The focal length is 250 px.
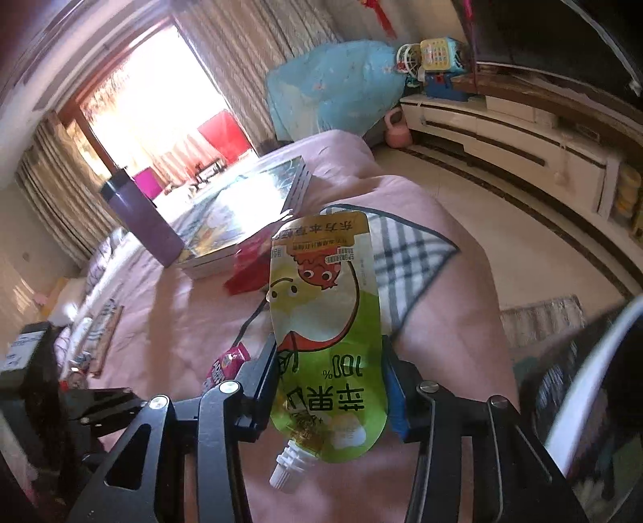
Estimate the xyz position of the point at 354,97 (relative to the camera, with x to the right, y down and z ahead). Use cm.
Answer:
(16.1, -102.6, 114.0)

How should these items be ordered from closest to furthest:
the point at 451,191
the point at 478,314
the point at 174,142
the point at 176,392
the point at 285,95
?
1. the point at 478,314
2. the point at 176,392
3. the point at 451,191
4. the point at 285,95
5. the point at 174,142

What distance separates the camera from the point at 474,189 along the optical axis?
0.882 metres

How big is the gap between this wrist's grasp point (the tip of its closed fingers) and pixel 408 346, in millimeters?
45

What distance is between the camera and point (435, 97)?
93.8cm

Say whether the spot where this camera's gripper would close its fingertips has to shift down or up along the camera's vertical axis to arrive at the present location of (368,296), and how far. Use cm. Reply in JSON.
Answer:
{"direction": "up", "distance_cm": 2.8}

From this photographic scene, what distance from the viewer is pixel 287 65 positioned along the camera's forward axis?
140.5 centimetres

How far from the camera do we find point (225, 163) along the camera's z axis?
3.076 m

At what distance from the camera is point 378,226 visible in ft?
0.660

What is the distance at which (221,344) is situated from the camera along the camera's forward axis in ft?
0.657

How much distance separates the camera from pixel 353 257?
11.4 centimetres

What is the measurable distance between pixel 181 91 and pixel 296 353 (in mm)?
3533

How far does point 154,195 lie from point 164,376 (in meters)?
3.541

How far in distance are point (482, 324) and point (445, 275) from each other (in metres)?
0.041

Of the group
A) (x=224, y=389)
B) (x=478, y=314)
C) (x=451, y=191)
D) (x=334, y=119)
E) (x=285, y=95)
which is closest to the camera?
(x=224, y=389)

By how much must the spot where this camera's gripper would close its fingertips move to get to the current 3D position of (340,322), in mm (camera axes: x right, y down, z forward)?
(5, -17, -25)

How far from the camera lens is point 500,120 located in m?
0.617

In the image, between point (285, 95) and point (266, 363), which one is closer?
point (266, 363)

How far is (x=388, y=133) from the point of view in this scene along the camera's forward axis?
1296 mm

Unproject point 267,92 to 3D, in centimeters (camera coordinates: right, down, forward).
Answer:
(-49.3, -154.9, 161.8)

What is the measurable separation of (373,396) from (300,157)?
13.15 inches

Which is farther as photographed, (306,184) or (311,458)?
(306,184)

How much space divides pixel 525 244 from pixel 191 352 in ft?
3.010

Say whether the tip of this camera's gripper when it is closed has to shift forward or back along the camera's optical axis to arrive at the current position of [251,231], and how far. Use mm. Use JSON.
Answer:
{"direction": "forward", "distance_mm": 113}

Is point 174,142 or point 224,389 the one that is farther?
point 174,142

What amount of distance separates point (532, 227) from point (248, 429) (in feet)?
3.211

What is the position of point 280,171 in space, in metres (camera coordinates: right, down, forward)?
(-0.066, -0.151, 0.331)
